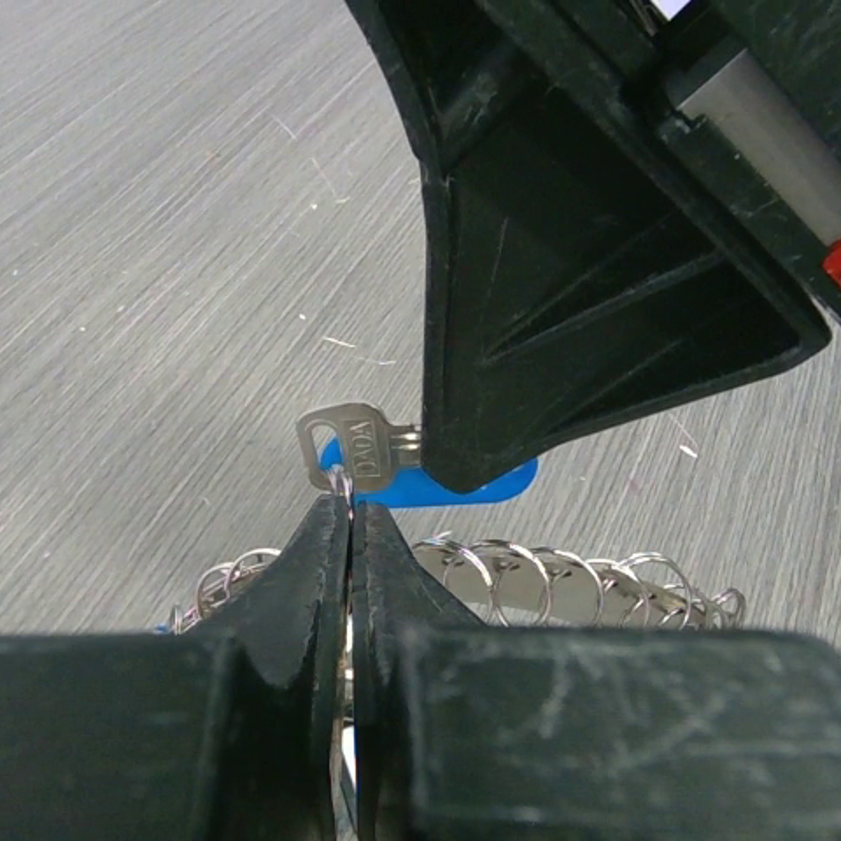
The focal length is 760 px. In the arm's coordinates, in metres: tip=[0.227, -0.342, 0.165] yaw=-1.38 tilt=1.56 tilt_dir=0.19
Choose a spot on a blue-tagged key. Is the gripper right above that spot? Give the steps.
Blue-tagged key: pixel (361, 447)
Going straight down, the gripper lands at: (343, 746)
Error right in the image: about 0.002 m
Error up in the image: about 0.023 m
Image right, in the arm's axes = (cos(yaw), sin(yaw)) = (cos(-1.38), sin(-1.38)) = (0.190, -0.982)
Image up, in the arm's axes = (-sin(yaw), cos(yaw)) = (0.982, 0.190)
Move = error right * image right + error up * image up = 0.002 * (0.190, -0.982) + 0.023 * (0.982, 0.190) = (0.023, 0.002) m
New position = tip + move = (0.227, -0.342) + (0.023, 0.002) = (0.250, -0.340) m
Distance to move = sqrt(0.023^2 + 0.002^2) = 0.023 m
Lined up (within 0.02 m)? 0.023 >= 0.02, so no
